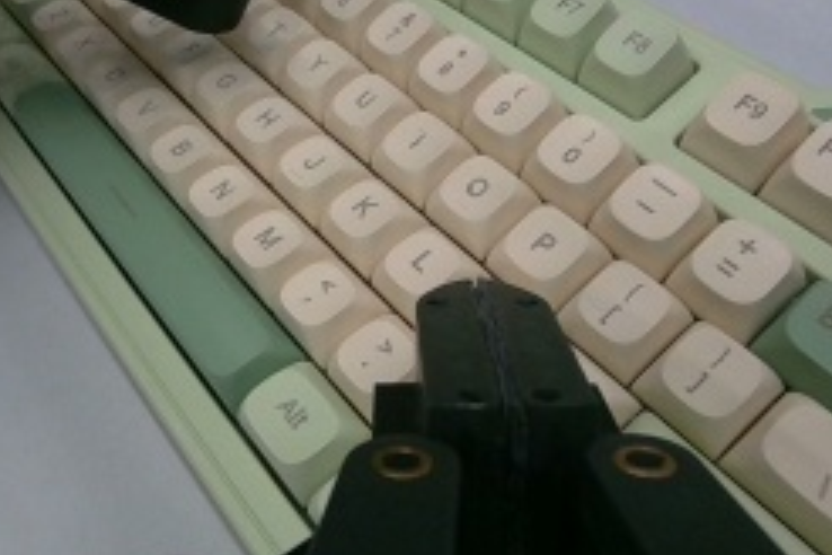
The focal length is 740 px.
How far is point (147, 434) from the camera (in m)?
0.17
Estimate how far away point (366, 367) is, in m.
0.13
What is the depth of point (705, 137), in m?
0.14
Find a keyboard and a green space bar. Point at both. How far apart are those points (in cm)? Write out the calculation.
Keyboard: at (826, 272), depth ≈ 12.7 cm
Green space bar: at (235, 343), depth ≈ 14.3 cm
Difference across the image ≈ 10.7 cm
Depth difference = 14.3 - 12.7 = 1.6 cm
Straight-line distance = √(difference across the image² + depth difference²) = √(10.7² + 1.6²) = 10.8 cm
